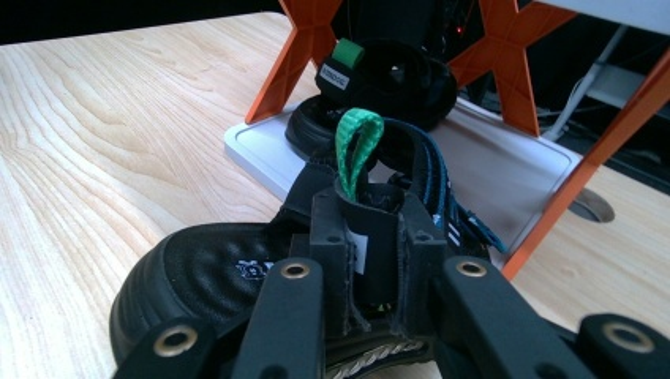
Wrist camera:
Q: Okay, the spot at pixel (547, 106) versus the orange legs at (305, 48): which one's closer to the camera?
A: the orange legs at (305, 48)
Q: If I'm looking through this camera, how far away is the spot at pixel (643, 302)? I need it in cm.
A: about 23.1 centimeters
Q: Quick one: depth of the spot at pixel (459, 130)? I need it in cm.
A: about 35.2 centimeters
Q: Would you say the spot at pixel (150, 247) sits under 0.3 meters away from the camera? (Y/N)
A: Y
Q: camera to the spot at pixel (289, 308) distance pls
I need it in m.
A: about 0.059 meters
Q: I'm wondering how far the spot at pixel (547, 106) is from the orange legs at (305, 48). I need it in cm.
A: about 203.5 centimeters
